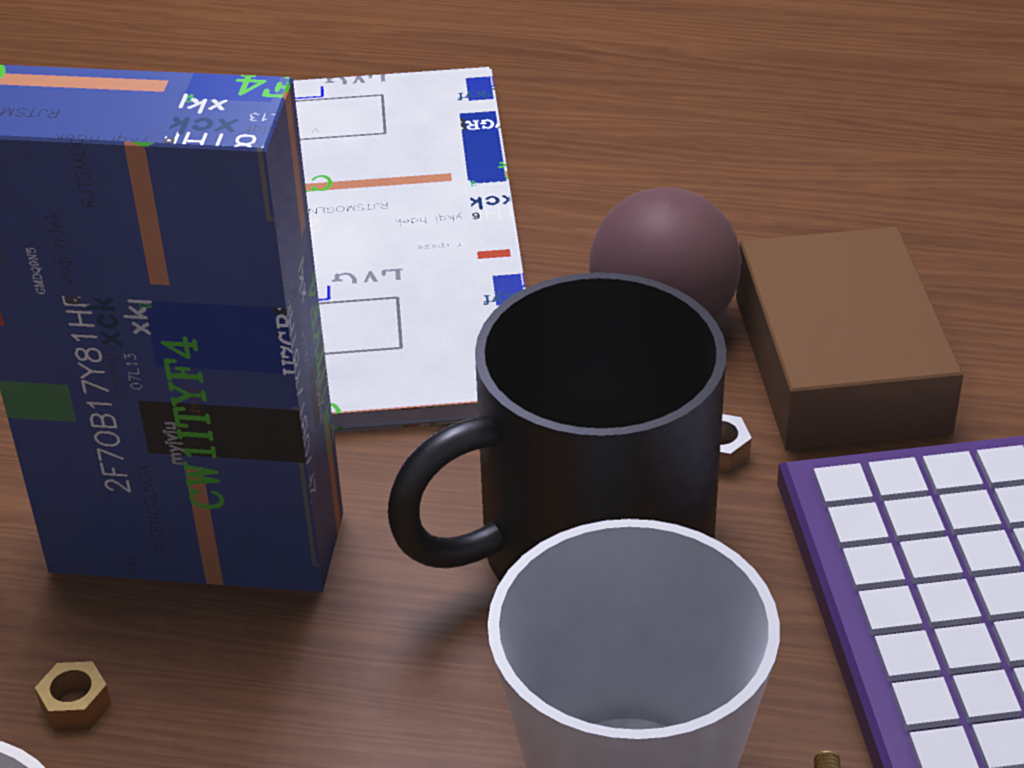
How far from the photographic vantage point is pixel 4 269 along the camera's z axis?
0.568 m

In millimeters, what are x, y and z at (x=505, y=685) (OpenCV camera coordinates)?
(-2, 81, 524)

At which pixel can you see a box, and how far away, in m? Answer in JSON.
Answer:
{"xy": [165, 327], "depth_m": 0.575}

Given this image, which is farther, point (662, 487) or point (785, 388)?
point (785, 388)

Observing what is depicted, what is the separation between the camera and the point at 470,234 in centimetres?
77.6

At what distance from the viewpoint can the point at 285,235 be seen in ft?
1.832

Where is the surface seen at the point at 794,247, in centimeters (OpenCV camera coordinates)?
(10.6, -5.1, 73.2)

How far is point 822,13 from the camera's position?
915 mm

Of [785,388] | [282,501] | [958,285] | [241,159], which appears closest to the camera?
[241,159]

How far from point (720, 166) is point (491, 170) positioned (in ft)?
0.321

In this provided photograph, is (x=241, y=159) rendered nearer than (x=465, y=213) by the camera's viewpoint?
Yes

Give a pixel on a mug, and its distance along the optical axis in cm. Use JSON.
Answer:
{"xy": [583, 380], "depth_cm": 66.3}

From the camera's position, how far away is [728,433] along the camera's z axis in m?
0.692

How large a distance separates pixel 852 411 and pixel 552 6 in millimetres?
325

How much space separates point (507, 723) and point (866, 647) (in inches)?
4.48

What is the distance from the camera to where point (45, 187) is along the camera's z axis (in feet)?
1.791

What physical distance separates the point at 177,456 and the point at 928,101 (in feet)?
1.335

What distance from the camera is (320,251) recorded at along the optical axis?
30.33 inches

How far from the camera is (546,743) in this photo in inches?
20.53
